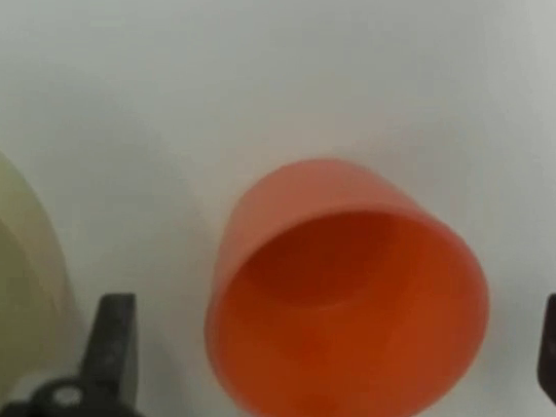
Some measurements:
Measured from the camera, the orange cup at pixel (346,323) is 8 in away.
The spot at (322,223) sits 8 in from the camera.
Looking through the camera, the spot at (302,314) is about 8 in away.
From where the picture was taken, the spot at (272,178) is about 7 in away.
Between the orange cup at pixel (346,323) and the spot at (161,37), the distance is 3 in.
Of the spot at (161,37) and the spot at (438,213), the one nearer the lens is the spot at (161,37).
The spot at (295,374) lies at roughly 7 in from the camera.
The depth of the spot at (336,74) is 7 in.
